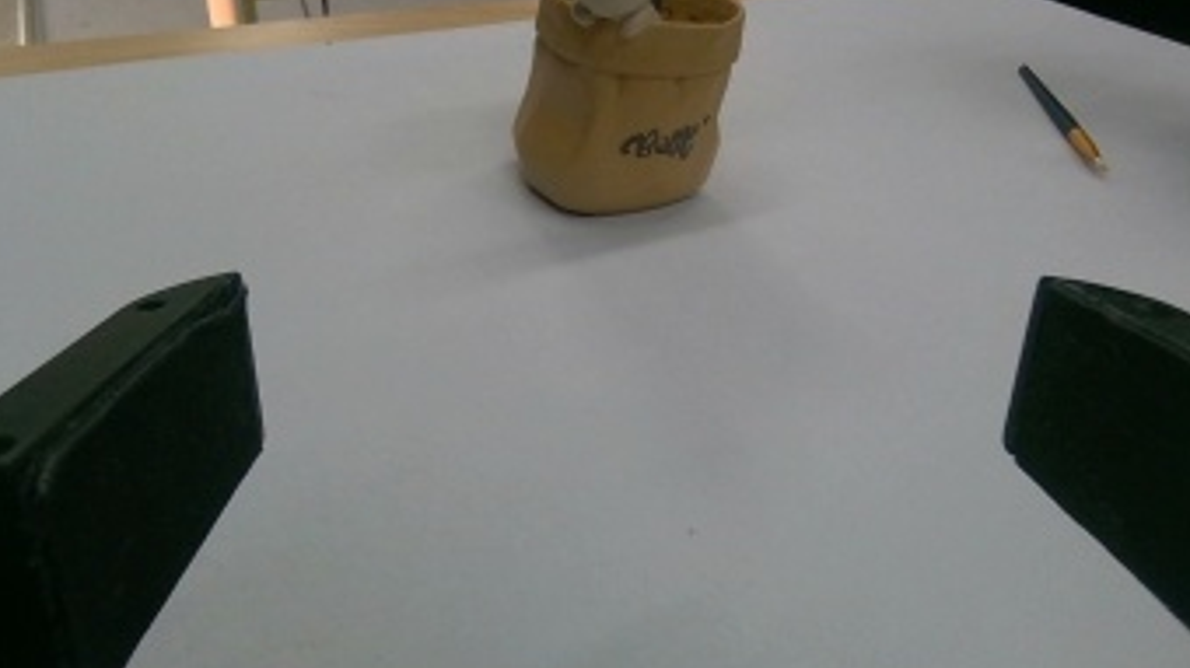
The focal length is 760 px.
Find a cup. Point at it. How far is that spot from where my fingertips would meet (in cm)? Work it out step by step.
Where the fingertips would meet: pixel (619, 299), depth ≈ 11.2 cm
Cup: pixel (624, 96), depth ≈ 27.2 cm
Ahead = object depth − fingertip depth = 27.2 − 11.2 = 16.0 cm
Right of the fingertips ≈ 1.6 cm
Down from the fingertips ≈ -7.0 cm
Distance = √(ahead² + right² + down²) = √(16.0² + 1.6² + (-7.0)²) = 17.5 cm
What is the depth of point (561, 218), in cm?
30.0
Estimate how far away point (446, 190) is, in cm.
30.8
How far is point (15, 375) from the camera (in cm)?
21.0
